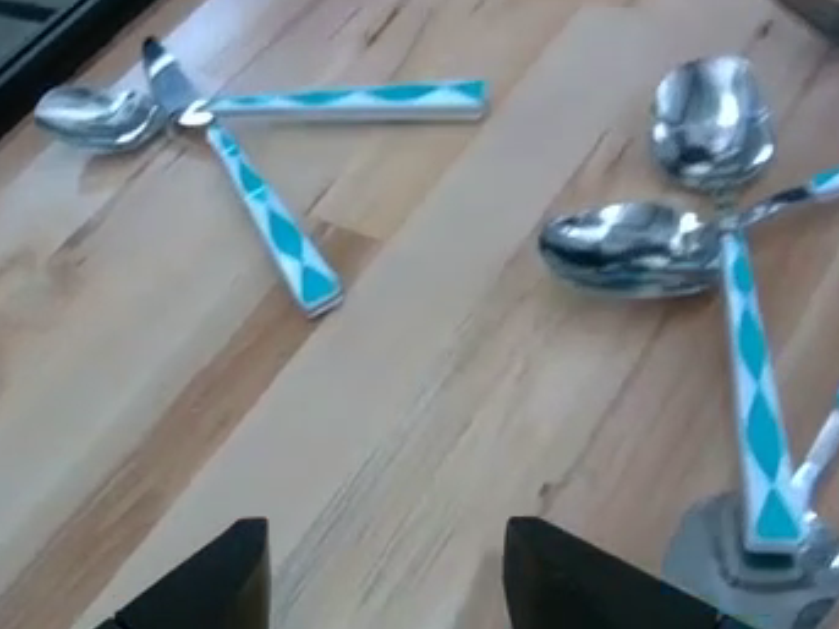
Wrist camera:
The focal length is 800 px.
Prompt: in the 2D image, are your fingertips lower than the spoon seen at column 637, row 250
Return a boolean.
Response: True

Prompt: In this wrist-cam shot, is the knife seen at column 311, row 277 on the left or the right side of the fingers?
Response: Left

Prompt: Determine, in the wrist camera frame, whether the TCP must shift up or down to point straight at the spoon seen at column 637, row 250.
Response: Up

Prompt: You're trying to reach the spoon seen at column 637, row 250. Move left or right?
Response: Right

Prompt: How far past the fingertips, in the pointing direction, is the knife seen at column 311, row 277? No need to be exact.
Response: Approximately 18 centimeters

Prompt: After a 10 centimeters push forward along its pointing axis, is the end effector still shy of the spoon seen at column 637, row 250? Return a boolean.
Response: True

